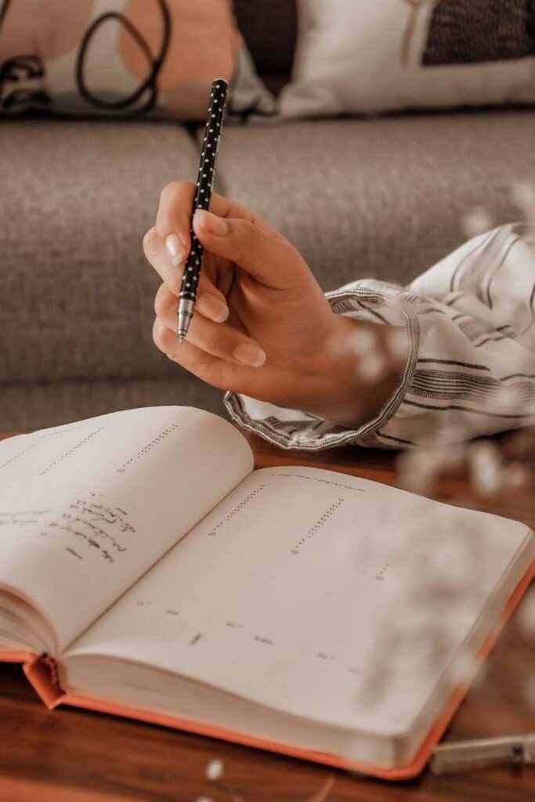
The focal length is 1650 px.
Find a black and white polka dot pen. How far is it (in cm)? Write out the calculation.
Location: (201, 203)
Edge pixels: (179, 340), (221, 77)
Apparent size = sqrt((221 - 179)^2 + (340 - 77)^2) = 266 px
Physical size: about 13.8 cm
Depth = focal length * physical size / apparent size = 1650 * 13.8 / 266 = 85.6 cm
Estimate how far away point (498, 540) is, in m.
0.790
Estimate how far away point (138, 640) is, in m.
0.710
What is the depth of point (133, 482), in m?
0.799
